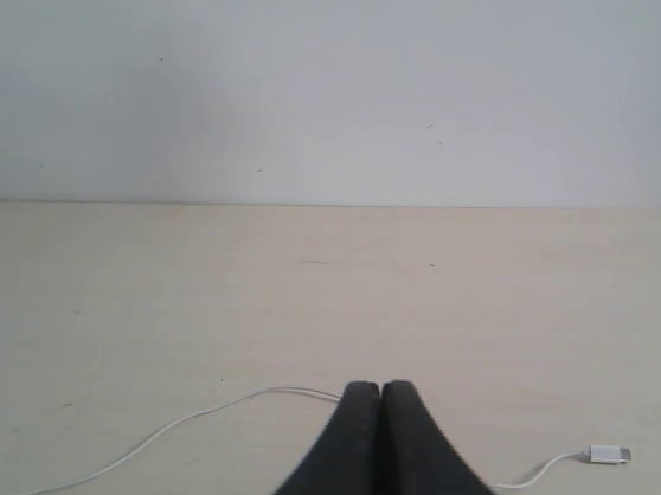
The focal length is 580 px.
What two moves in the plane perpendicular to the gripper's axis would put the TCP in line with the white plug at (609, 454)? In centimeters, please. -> 14.6 right, 16.8 down
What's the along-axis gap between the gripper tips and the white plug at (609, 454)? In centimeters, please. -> 20.0
